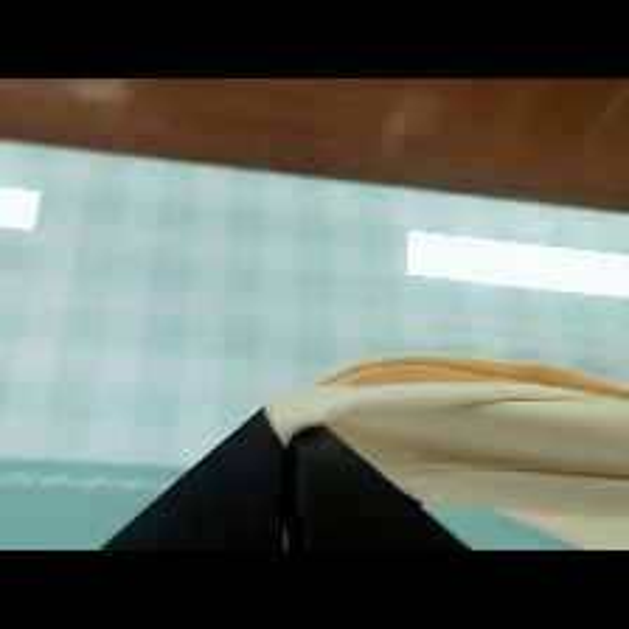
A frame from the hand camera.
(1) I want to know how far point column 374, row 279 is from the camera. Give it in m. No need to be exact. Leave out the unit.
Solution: 0.74
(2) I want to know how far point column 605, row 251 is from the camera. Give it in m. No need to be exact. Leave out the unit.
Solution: 0.81
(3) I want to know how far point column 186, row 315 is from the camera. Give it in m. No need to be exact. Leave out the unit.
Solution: 0.69
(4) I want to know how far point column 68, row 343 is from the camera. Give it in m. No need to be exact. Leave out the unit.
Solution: 0.65
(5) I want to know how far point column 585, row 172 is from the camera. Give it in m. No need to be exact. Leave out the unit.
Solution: 0.87
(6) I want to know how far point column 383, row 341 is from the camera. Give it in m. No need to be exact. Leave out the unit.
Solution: 0.71
